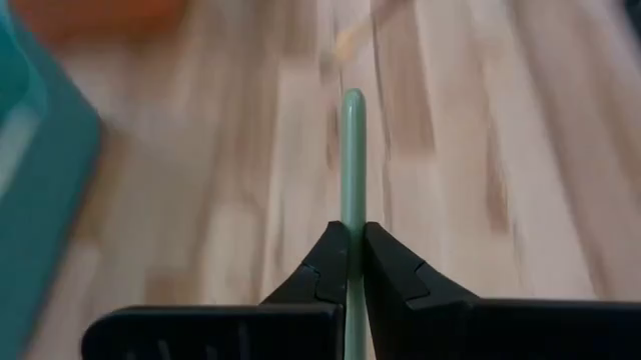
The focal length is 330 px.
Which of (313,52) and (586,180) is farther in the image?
(313,52)

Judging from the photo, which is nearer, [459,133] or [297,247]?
[297,247]

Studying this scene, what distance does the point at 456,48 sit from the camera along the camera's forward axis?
29.8 cm

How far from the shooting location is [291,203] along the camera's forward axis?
251 millimetres

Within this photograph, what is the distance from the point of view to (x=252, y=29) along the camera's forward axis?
328mm

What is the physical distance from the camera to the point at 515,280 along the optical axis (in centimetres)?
21.5

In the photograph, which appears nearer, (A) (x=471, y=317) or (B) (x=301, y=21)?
(A) (x=471, y=317)

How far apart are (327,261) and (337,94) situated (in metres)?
0.23

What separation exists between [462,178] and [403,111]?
75mm

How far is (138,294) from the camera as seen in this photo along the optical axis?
0.765 ft

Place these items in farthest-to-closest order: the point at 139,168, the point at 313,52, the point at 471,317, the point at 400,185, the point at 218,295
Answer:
the point at 313,52
the point at 139,168
the point at 400,185
the point at 218,295
the point at 471,317

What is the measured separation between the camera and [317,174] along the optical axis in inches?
10.18

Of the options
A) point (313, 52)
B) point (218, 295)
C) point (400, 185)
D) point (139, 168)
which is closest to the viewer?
point (218, 295)

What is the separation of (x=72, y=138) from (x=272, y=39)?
0.19 m

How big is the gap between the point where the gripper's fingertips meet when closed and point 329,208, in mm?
137

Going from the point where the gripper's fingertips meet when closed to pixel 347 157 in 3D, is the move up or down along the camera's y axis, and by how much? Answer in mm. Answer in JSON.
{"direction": "up", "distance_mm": 27}

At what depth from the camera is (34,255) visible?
225mm

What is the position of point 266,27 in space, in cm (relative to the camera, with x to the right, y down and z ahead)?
(-5.7, -15.8, 32.8)

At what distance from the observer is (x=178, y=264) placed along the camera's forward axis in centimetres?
24.0

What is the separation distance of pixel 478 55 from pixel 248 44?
0.713 feet

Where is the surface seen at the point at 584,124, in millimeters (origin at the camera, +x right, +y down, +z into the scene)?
(209, -46, 256)

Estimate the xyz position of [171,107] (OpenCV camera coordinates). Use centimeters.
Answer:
(-13.9, -6.9, 29.8)

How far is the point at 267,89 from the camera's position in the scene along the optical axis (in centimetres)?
29.7

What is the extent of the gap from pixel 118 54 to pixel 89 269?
0.22m

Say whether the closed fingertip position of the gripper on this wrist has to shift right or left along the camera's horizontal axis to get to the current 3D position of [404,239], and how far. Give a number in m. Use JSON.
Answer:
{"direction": "right", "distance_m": 0.048}

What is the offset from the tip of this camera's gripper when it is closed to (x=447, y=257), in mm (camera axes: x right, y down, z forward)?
(77, 33, 115)

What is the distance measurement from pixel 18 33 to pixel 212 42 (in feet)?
0.51
